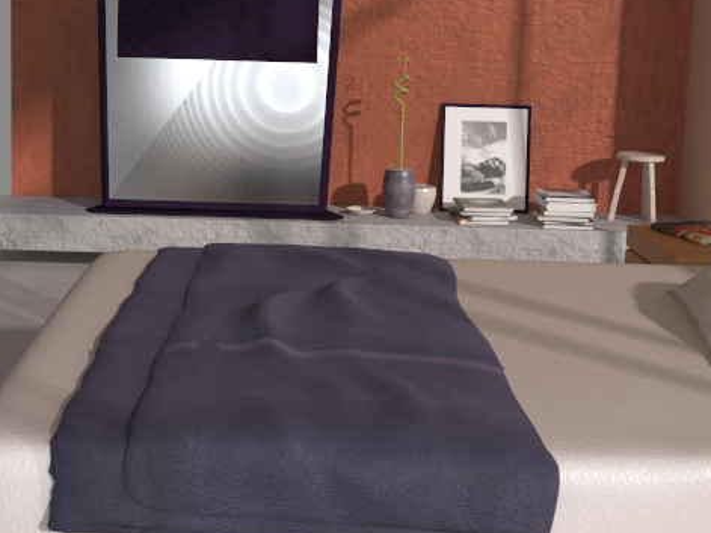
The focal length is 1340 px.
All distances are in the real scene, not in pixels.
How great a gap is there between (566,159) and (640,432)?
460 cm

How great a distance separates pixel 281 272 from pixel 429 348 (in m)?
0.80

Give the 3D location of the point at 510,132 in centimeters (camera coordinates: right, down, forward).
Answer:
(80, -69, 693)

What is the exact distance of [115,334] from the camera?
297cm

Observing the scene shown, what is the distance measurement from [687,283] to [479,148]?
3418 millimetres

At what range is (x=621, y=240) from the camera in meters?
6.52

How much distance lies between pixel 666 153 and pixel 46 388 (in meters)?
4.99

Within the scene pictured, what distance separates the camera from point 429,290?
11.8 feet

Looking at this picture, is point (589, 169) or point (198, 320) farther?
point (589, 169)

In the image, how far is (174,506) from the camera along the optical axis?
2.33 metres

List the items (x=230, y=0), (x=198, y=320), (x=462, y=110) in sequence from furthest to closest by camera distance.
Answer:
(x=462, y=110) > (x=230, y=0) > (x=198, y=320)

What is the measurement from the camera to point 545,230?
6489 mm

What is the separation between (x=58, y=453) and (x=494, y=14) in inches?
195

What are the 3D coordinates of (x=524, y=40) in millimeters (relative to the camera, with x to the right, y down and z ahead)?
(866, -1163, 6876)

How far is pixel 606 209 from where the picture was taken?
23.2ft

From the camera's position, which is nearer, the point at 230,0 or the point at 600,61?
the point at 230,0

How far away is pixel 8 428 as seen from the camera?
2.42m

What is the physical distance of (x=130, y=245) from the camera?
21.0 ft

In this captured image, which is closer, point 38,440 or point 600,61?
point 38,440

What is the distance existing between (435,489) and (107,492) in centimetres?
57

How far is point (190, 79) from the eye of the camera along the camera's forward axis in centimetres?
639

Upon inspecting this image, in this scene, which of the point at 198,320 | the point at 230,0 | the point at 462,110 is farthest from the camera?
the point at 462,110

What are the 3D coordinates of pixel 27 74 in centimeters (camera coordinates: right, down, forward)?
(-169, -99, 679)
